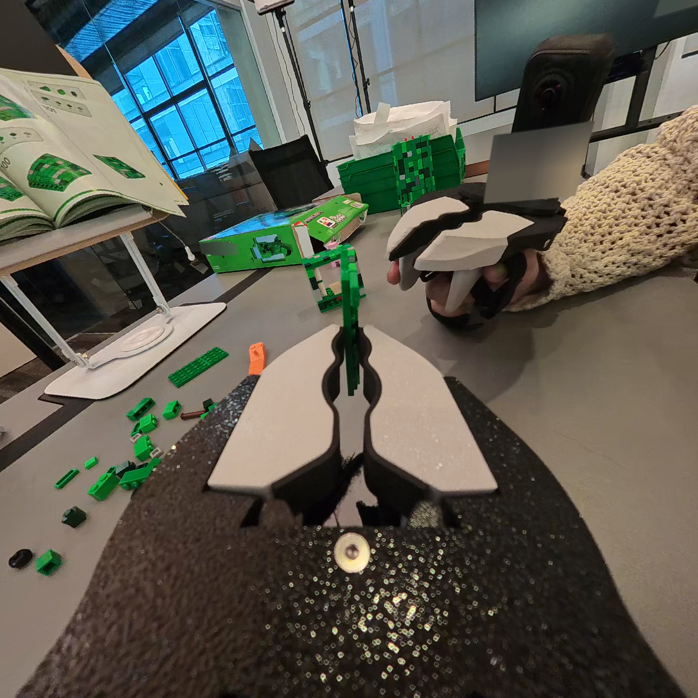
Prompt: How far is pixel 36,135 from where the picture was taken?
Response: about 30.6 cm

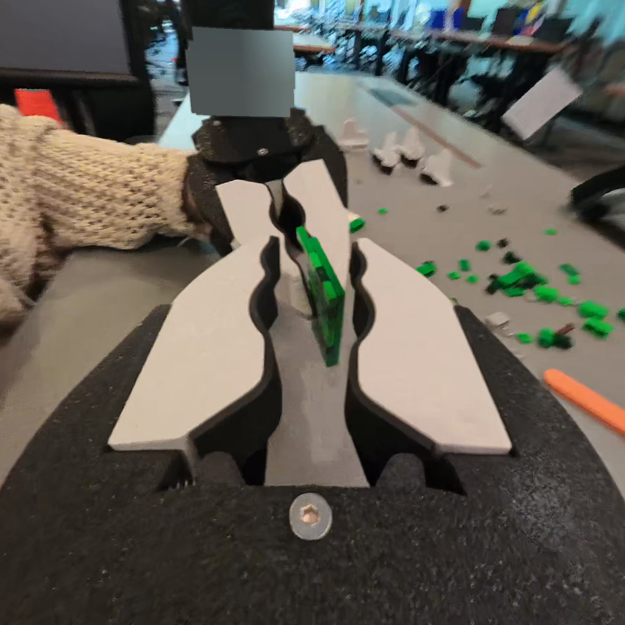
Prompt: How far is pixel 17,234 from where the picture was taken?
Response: about 25.5 cm

